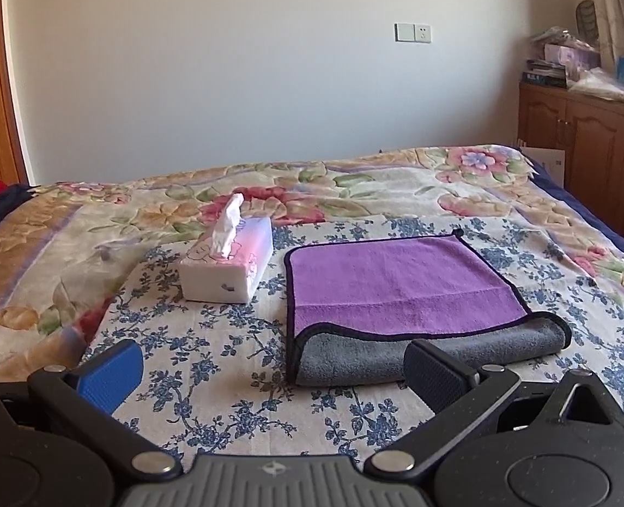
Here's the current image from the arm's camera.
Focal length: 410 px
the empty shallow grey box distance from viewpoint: Empty shallow grey box not visible.
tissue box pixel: x=229, y=261
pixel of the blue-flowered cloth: x=218, y=351
